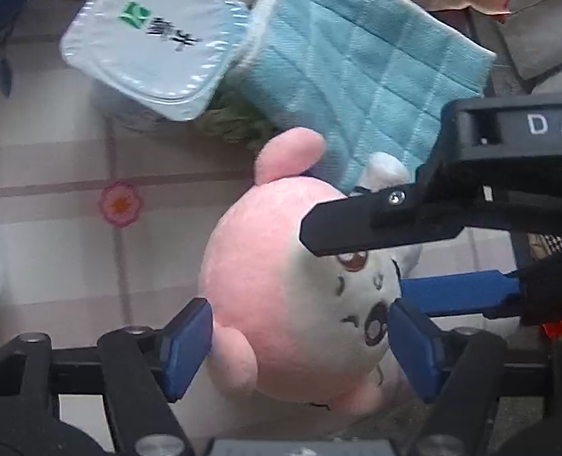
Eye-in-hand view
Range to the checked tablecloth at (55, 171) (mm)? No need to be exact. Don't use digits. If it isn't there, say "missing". Two hundred seven millimetres
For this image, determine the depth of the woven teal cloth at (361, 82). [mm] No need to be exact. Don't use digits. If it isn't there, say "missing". Two hundred sixty-two millimetres
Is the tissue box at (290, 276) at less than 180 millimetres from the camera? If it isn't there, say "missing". missing
